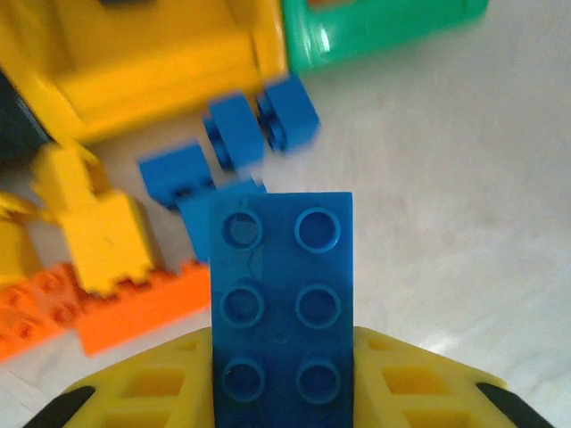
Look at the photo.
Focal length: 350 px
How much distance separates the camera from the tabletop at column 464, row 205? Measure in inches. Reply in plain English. About 8.4 inches.
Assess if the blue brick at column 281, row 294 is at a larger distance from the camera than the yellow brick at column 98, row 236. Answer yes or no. No.
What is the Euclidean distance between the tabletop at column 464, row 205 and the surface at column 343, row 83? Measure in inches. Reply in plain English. It's about 4.2 inches.
